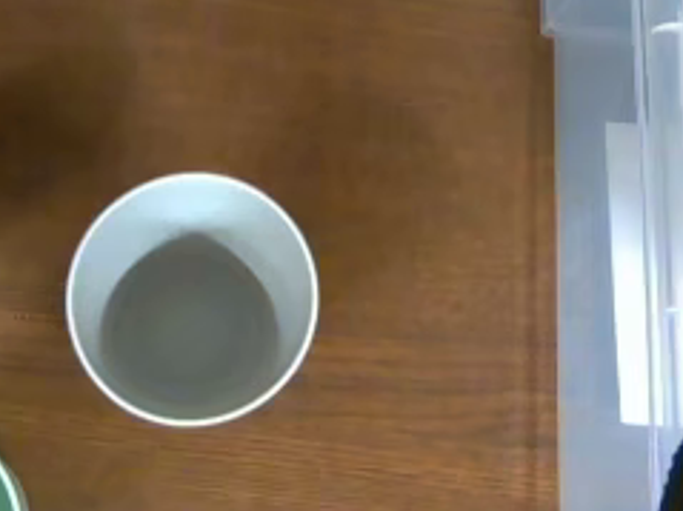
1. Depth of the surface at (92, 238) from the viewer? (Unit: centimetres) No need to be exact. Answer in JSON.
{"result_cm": 28}
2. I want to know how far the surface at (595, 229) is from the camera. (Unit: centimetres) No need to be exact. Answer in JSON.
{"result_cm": 40}
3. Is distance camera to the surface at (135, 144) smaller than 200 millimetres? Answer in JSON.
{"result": false}
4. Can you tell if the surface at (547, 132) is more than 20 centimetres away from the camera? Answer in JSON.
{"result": true}
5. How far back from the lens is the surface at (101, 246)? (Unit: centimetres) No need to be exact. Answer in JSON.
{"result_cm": 29}
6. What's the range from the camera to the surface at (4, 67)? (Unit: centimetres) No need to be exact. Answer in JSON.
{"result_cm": 38}
